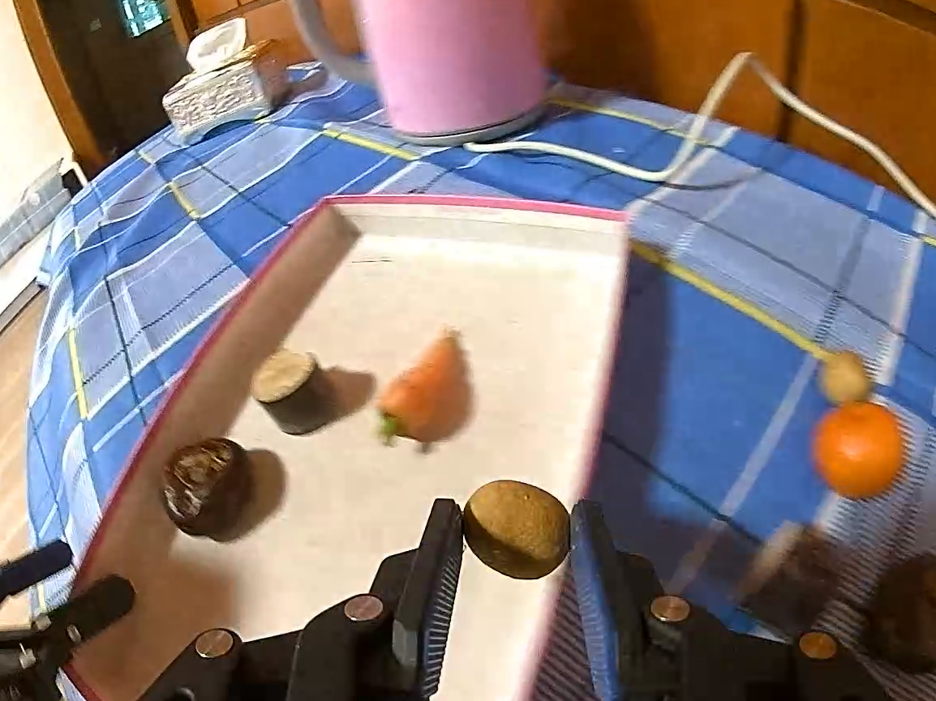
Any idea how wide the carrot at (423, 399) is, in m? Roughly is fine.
0.03

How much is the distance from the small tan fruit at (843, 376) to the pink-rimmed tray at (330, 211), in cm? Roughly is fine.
30

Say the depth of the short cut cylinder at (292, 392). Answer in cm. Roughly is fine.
20

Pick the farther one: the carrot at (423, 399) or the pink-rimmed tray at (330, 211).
pink-rimmed tray

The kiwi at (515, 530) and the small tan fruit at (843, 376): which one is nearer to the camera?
kiwi

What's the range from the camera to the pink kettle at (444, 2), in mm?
286

